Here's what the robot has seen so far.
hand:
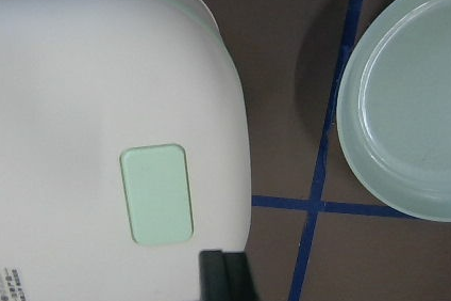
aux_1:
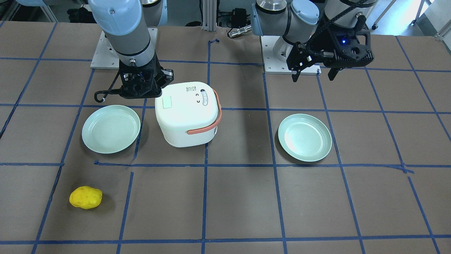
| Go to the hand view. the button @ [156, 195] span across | 2.6 cm |
